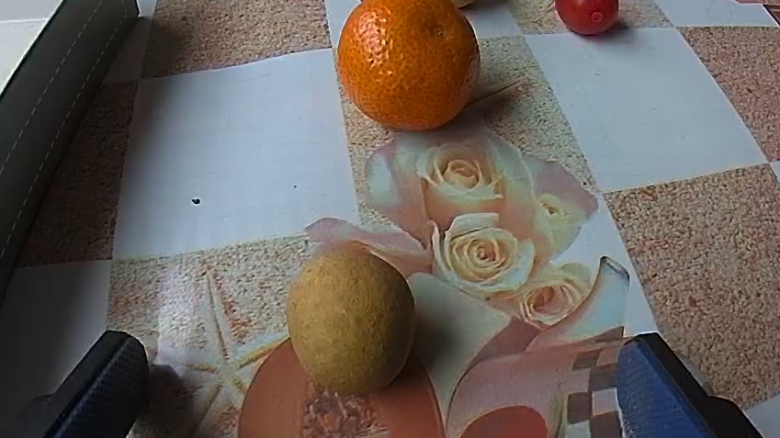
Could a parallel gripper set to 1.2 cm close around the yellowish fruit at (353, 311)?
No.
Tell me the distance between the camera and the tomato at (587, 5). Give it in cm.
17.1 cm.
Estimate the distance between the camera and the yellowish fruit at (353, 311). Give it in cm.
9.8 cm.
